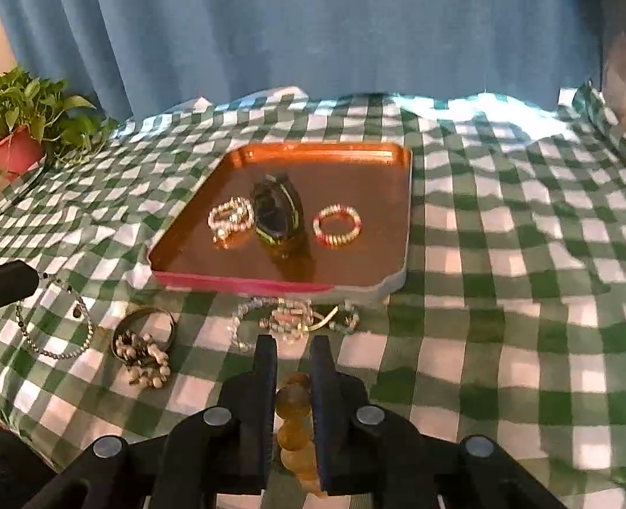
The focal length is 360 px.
dist point column 101, row 26 to the checked tablecloth at column 556, row 325 (inches)? No need to be exact. Number only. Answer: 36
Which is farther out, point column 229, row 88 or the checked tablecloth at column 556, row 325? Answer: point column 229, row 88
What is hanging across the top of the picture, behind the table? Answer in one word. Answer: Curtain
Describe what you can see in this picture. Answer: A gripper holds a string of amber-coloured beads over a green and white checked cloth, where several bracelets lie on and around a shiny copper-coloured tray, with a plant and a blue curtain behind.
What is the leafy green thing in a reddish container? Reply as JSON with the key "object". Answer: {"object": "potted plant"}
Along the viewing direction, how far away is point column 101, row 26 (inches)? No need to be exact. Number only. Answer: 22
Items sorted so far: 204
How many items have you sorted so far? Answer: I have sorted 204 items so far.
